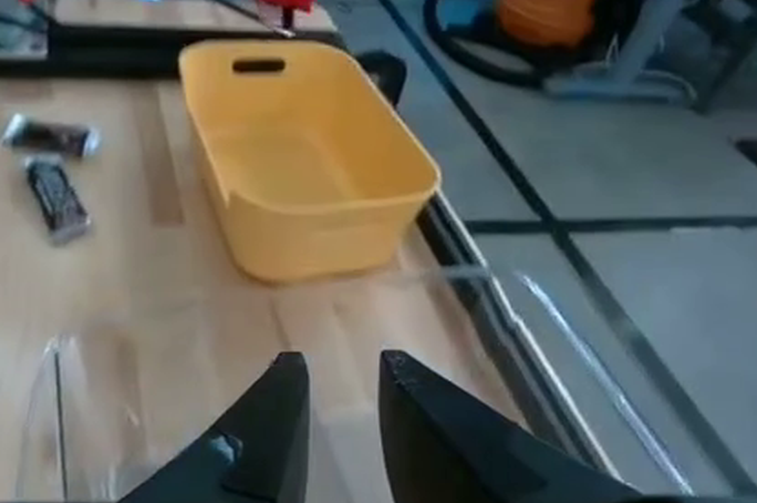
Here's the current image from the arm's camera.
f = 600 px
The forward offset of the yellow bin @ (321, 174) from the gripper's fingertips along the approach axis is 40.5 cm.
